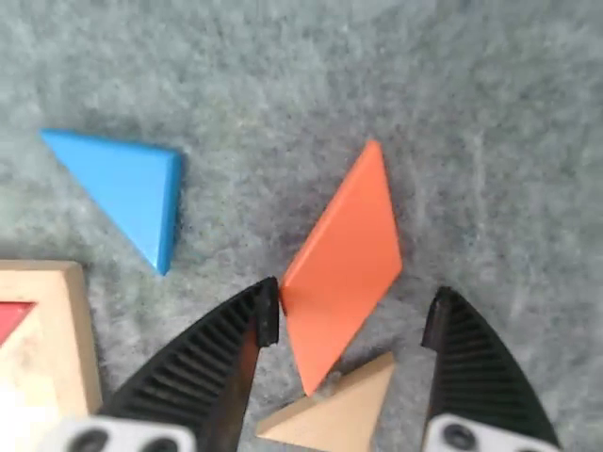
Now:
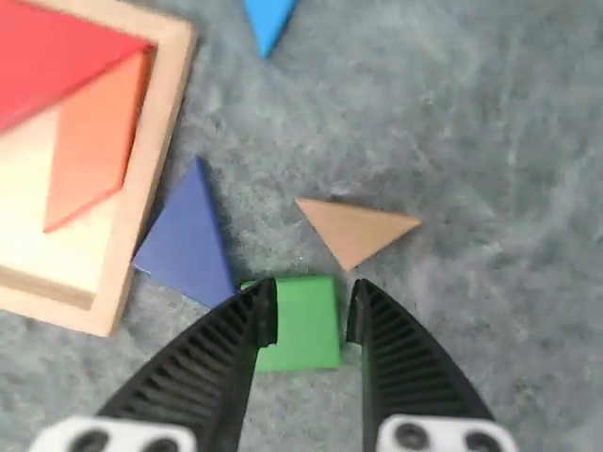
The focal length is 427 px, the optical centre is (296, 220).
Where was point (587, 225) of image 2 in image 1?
out of view
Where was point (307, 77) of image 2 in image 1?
[227, 271]
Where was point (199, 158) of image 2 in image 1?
hidden
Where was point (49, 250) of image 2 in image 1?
out of view
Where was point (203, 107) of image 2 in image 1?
[123, 337]
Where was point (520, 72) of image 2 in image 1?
[498, 187]
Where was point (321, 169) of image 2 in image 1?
[281, 365]
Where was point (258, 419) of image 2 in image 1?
out of view
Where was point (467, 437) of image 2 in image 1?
on the gripper
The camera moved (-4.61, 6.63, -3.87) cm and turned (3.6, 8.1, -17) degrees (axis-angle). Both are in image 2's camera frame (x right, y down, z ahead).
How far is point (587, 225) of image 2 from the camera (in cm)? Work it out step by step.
Same point in image 1: out of view, so can't triangulate
Estimated depth ≈ 16.7 cm
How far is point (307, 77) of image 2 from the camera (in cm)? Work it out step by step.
Same point in image 1: (227, 271)
Lens distortion: small
Without the rotation = (227, 271) rotated by (-3.6, -8.1, 17) degrees = (147, 268)
Disparity in y = 268 - 77 = 191 px
Pixels from centre = 268 - 220 = 48 px
Depth = (focal length · move down - pixels from centre · move ahead) / disparity = (427 · 6.63 - 48 · (-3.87)) / 191 = (2831.01 - (-185.76)) / 191 = 3016.77 / 191 = 15.8 cm
